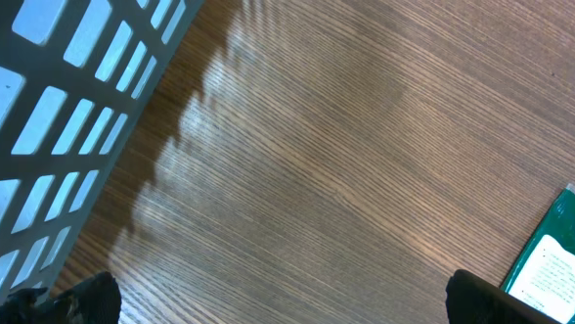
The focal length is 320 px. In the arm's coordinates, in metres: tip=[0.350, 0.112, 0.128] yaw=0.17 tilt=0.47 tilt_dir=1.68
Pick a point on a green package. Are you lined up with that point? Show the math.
Green package: at (551, 280)
Going straight down, the gripper lands at: (278, 224)
Offset right in the image ≈ 0.205 m
Offset up in the image ≈ -0.038 m
Image right, in the arm's axes = (cos(yaw), sin(yaw)) = (cos(0.17), sin(0.17)) = (0.986, 0.169)
Image up, in the arm's axes = (-sin(yaw), cos(yaw)) = (-0.169, 0.986)
Move = offset right × image right + offset up × image up = 0.205 × (0.986, 0.169) + (-0.038) × (-0.169, 0.986) = (0.209, -0.003) m
New position = tip + move = (0.350, 0.112) + (0.209, -0.003) = (0.559, 0.109) m
Distance to move = √(0.209² + (-0.003)²) = 0.209 m
Lined up (within 0.02 m)? 0.209 ≥ 0.02, so no
